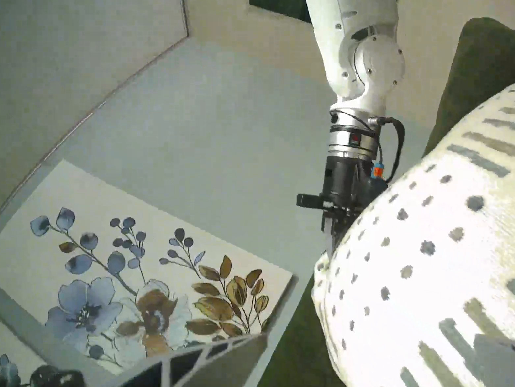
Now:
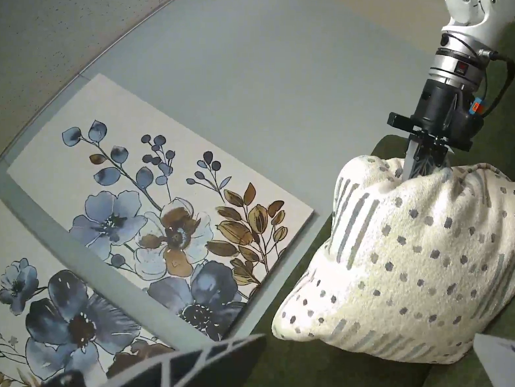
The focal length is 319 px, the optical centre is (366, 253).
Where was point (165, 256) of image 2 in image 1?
[144, 342]
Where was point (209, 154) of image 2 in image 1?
[180, 231]
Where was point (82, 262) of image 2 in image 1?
[61, 356]
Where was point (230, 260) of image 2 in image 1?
[212, 338]
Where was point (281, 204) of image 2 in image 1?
[259, 272]
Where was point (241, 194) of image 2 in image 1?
[217, 268]
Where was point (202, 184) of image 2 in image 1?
[176, 263]
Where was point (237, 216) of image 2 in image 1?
[214, 291]
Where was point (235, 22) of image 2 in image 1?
[194, 98]
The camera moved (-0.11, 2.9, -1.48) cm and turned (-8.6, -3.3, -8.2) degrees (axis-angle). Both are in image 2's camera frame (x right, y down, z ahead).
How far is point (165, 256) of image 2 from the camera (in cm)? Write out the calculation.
In image 1: (144, 342)
Lens distortion: too large to triangulate
Depth by eye: about 109.5 cm
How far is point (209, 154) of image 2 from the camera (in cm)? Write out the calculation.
In image 1: (180, 231)
Lens distortion: too large to triangulate
Depth by eye: about 124.3 cm
